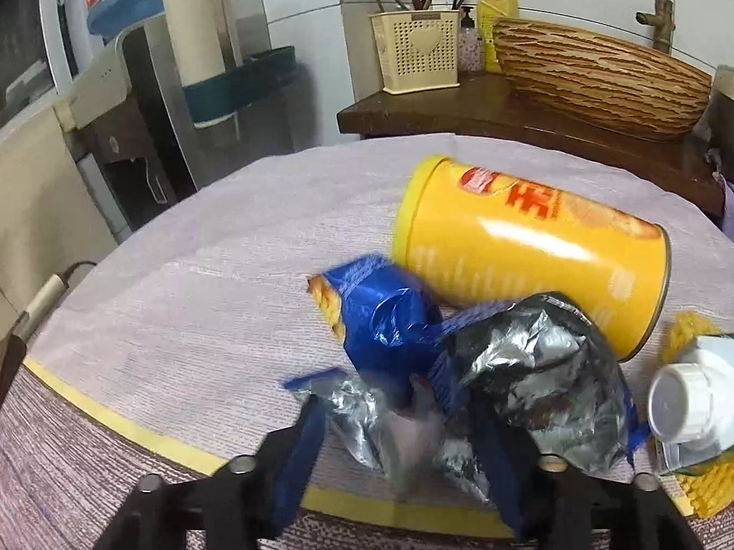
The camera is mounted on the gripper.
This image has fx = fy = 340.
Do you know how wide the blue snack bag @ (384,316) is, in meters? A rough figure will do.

about 0.04m

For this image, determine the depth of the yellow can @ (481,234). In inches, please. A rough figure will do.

about 5in

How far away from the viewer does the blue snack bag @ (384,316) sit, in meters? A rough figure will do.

about 0.11m

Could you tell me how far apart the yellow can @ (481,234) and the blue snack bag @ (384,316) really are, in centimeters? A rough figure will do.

about 5cm

